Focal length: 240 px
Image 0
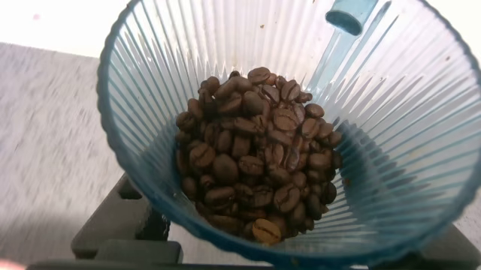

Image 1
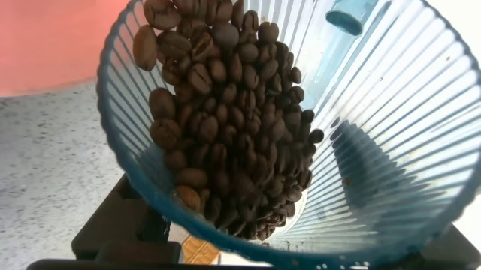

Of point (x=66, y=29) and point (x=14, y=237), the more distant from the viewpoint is point (x=14, y=237).
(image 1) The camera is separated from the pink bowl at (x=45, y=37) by 0.082 m.
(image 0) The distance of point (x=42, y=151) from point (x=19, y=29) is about 0.149 m.
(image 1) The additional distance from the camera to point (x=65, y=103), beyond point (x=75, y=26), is 0.077 m.
